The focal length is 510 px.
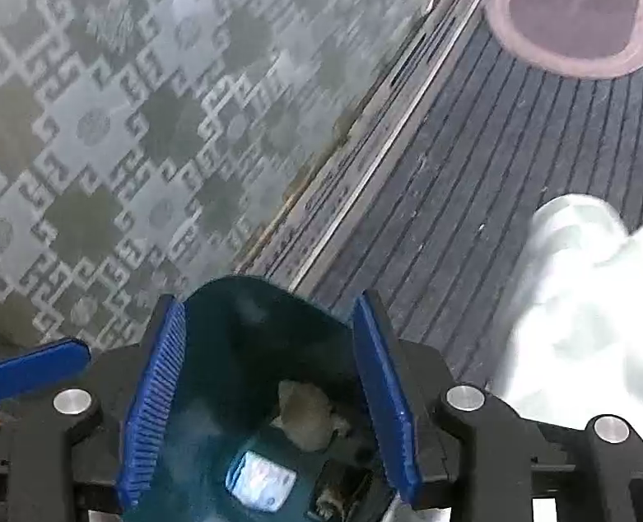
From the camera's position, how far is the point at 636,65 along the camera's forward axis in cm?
77.7

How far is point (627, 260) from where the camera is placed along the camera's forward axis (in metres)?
0.183

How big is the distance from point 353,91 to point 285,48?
17.5cm

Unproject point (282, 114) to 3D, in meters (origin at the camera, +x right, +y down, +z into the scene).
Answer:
(-0.041, -0.158, 0.528)

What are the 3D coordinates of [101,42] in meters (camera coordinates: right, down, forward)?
(-0.154, -0.150, 0.306)

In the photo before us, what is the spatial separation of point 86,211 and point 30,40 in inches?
5.62

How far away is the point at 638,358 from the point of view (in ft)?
0.519

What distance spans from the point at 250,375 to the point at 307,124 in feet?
0.959

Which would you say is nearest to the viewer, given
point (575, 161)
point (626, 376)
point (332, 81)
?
point (626, 376)

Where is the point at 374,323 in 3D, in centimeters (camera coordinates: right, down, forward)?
(1.2, 1.4, 11.2)

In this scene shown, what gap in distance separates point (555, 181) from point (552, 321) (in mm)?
620

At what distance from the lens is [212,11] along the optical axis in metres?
0.381

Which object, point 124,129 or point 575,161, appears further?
point 575,161

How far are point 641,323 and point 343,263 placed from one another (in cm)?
56.2

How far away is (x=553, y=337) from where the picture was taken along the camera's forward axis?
0.169m

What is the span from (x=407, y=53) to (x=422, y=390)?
2.393 feet

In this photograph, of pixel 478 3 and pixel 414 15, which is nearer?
pixel 414 15

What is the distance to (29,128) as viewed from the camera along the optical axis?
0.288 m

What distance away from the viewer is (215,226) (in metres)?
0.510

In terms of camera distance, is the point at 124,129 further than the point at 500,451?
Yes

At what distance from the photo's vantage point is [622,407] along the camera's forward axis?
0.505 ft

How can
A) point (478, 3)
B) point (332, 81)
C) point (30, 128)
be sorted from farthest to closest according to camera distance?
point (478, 3)
point (332, 81)
point (30, 128)

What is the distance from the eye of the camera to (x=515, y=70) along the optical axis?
32.21 inches
